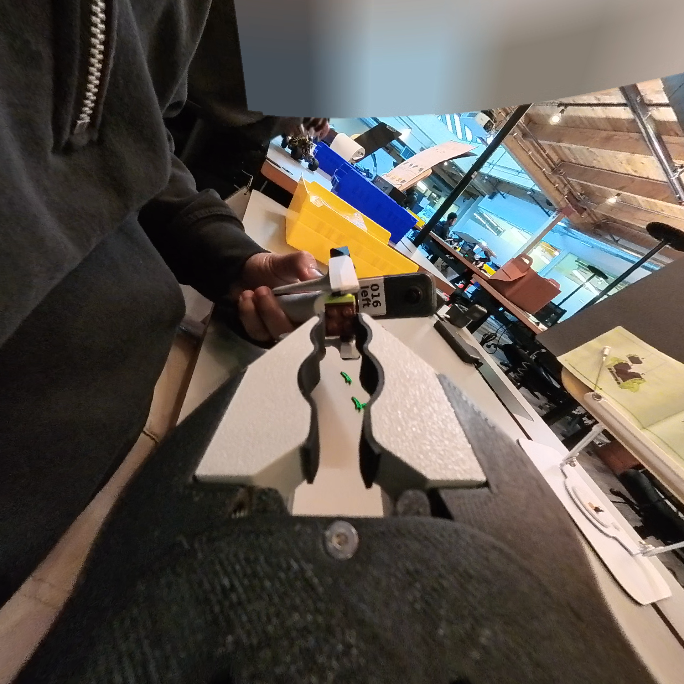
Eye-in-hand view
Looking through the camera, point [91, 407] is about 140 mm away.
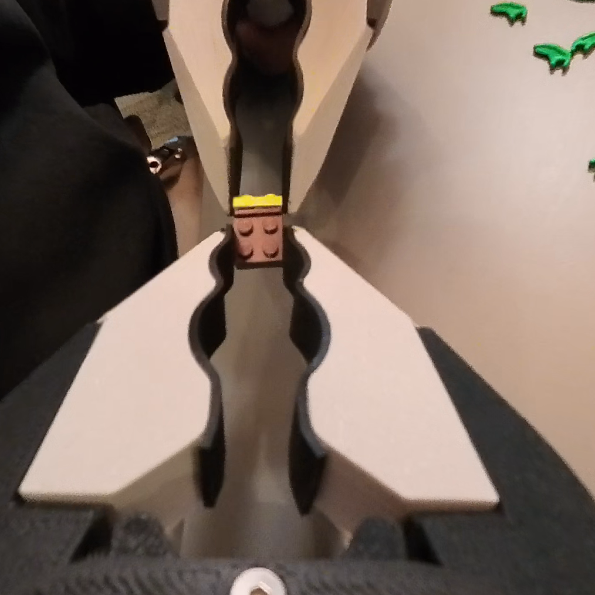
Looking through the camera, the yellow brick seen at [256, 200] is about 152 mm away.
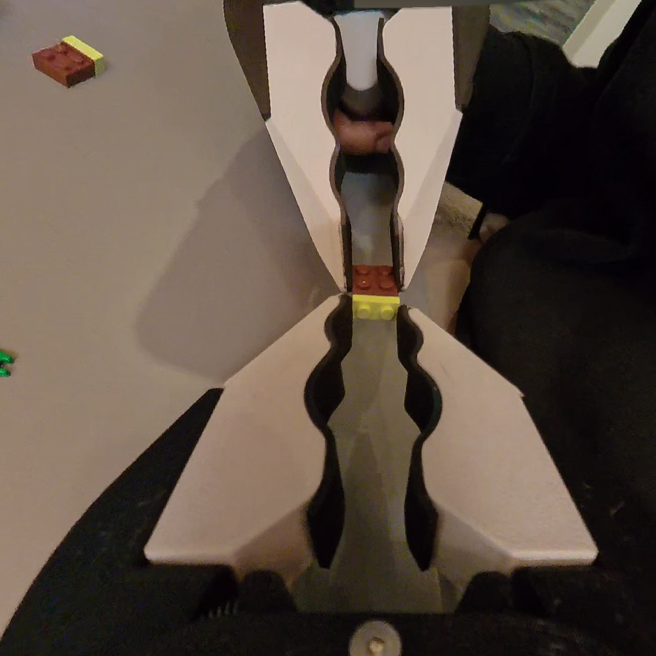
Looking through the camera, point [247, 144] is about 248 mm away.
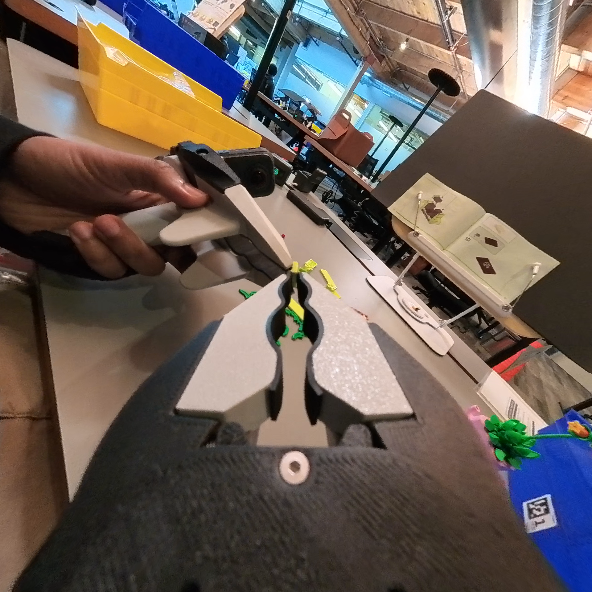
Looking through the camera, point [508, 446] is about 248 mm away.
